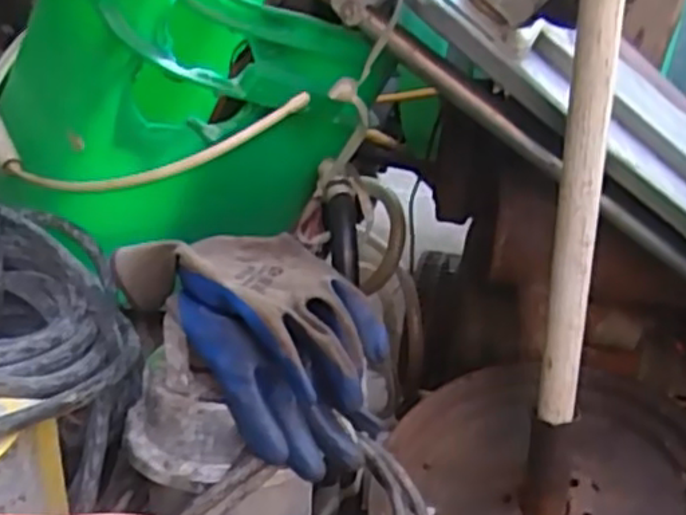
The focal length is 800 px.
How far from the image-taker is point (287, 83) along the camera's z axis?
709mm

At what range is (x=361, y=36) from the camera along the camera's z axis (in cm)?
69.6

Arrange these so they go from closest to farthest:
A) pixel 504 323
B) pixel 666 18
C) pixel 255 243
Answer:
1. pixel 255 243
2. pixel 504 323
3. pixel 666 18

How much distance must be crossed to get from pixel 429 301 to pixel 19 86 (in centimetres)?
53.6

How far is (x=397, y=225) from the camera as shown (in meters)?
1.007

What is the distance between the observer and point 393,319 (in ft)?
3.775

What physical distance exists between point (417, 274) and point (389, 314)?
148 mm

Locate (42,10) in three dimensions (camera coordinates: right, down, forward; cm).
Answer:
(-29.8, -24.5, 79.8)

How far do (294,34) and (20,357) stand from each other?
32.9 centimetres

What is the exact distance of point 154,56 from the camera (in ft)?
2.052

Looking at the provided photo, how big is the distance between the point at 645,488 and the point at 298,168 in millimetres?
443

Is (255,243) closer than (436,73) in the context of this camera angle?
Yes

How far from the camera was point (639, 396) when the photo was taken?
79.7 cm

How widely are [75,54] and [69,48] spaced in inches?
1.04

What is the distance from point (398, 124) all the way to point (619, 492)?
93.4cm

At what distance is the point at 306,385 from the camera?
18.86 inches

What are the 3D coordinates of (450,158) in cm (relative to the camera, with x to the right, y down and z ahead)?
(12.4, -11.3, 91.2)

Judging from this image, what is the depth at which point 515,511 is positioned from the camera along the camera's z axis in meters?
0.751

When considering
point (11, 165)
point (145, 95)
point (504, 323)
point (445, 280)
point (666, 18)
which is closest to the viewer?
point (145, 95)

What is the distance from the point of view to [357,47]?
0.697 metres

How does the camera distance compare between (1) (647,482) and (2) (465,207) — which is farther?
(2) (465,207)

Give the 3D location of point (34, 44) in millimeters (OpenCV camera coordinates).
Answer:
(-312, -214, 813)

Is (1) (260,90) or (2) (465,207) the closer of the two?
(1) (260,90)
